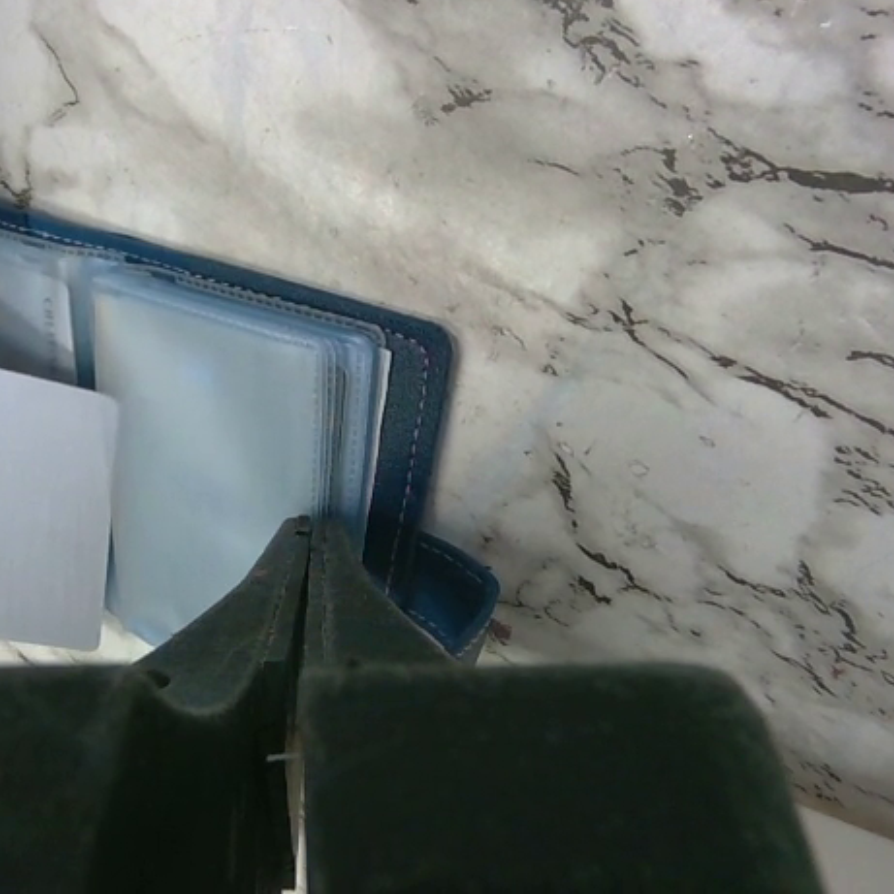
**Is the closest approach of the TCP's axis to the wallet @ (278, 398) within 5 centimeters? Return JSON.**
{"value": true}

**What depth does the camera see the wallet @ (278, 398) at in cm? Roughly is fine. Return JSON.**
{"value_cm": 14}

